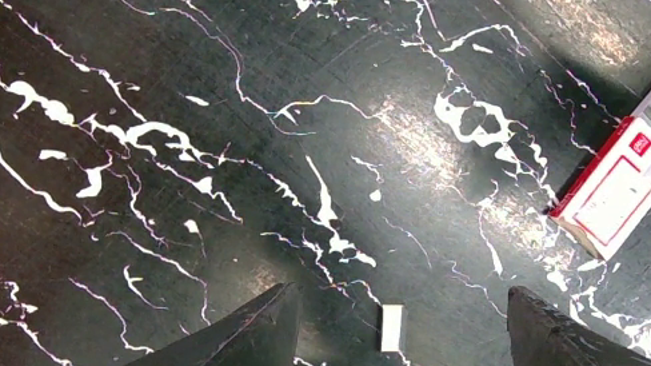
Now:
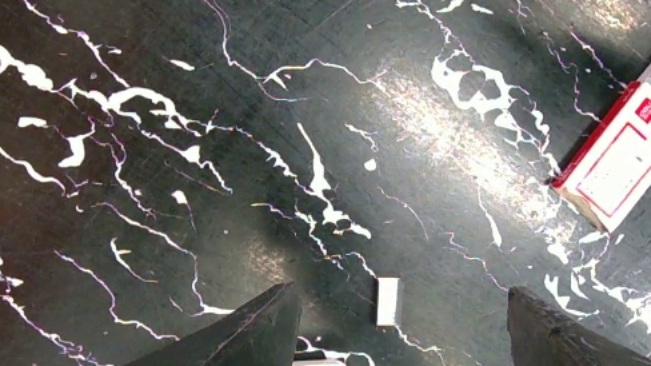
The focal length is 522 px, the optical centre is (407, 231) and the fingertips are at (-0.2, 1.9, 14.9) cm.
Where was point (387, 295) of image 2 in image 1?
[391, 322]
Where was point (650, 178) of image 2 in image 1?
[644, 208]
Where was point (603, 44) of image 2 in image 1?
[598, 82]
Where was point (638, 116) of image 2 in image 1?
[632, 150]
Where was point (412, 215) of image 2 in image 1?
[416, 244]
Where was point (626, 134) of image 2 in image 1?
[620, 166]
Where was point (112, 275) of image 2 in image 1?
[124, 302]
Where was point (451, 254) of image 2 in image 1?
[453, 282]
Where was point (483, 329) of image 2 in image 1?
[485, 355]
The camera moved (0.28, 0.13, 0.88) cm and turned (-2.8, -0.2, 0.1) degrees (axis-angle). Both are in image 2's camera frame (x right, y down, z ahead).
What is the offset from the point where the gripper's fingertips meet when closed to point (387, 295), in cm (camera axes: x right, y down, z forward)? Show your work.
Same point in image 1: (391, 322)
Lens distortion: small
Without the rotation = (391, 322) rotated by (2.8, 0.2, -0.1) degrees = (393, 296)
Disparity in x = 393 - 387 = 6 px, too small to triangulate
Estimated depth ≈ 26.7 cm
Right of the camera = (x - centre x) * depth / focal length = (387 - 407) * 26.7 / 522 = -1.0 cm
Down from the camera = (y - centre y) * depth / focal length = (295 - 231) * 26.7 / 522 = 3.3 cm
Offset = (right, down, depth) - fingertips = (-1.0, 3.3, 26.7) - (-0.2, 1.9, 14.9) = (-0.8, 1.4, 11.8) cm
Would the fingertips close on that exact spot? no
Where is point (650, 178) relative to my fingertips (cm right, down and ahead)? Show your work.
Same point in image 1: (644, 208)
Lens distortion: small
Without the rotation = (644, 208) rotated by (2.8, 0.2, -0.1) degrees = (647, 182)
Disparity in y = 182 - 178 = 4 px, too small to triangulate
Estimated depth ≈ 26.7 cm
Right of the camera = (x - centre x) * depth / focal length = (650 - 407) * 26.7 / 522 = 12.4 cm
Down from the camera = (y - centre y) * depth / focal length = (178 - 231) * 26.7 / 522 = -2.7 cm
Offset = (right, down, depth) - fingertips = (12.4, -2.7, 26.7) - (-0.2, 1.9, 14.9) = (12.6, -4.6, 11.8) cm
Would the fingertips close on that exact spot? no
